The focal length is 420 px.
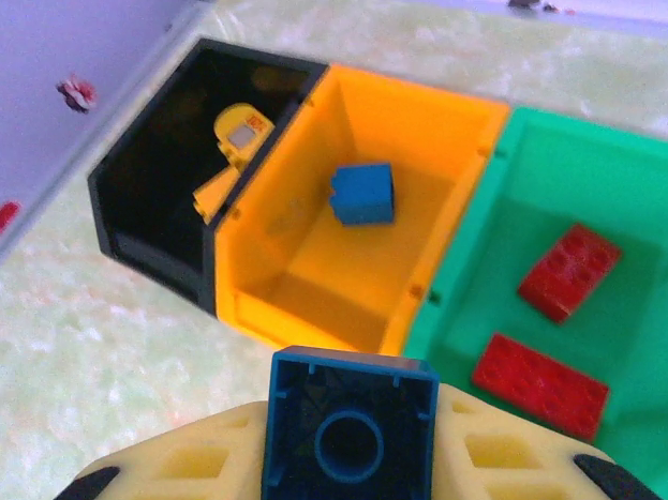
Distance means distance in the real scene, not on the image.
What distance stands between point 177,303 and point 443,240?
0.213 metres

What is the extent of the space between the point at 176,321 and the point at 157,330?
16mm

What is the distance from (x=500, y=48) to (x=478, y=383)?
283 mm

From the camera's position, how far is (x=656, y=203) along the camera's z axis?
22.7cm

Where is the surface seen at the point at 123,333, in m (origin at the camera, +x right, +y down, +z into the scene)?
(-0.162, 0.064, 0.320)

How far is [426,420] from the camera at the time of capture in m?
0.075

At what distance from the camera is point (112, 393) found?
30.1 centimetres

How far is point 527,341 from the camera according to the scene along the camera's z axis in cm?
25.1

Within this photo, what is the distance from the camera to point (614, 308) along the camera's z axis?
0.248 m

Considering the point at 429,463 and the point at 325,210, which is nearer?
the point at 429,463

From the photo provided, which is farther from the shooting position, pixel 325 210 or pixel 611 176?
pixel 325 210

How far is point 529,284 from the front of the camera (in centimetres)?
24.9

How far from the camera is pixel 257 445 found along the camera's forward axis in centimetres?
6.9

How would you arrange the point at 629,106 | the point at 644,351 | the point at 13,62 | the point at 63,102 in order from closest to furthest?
the point at 644,351, the point at 629,106, the point at 13,62, the point at 63,102

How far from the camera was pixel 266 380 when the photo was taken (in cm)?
28.0

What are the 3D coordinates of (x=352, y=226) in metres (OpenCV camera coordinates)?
(0.013, -0.017, 0.310)

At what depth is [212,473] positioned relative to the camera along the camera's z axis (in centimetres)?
7.0

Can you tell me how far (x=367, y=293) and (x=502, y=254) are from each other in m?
0.094

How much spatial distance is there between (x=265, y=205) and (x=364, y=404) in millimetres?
191

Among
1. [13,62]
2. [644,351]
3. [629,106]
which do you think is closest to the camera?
[644,351]

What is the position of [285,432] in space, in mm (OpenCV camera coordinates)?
(-9, 35, 81)

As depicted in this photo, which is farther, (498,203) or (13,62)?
(13,62)

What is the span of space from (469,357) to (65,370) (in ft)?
0.973
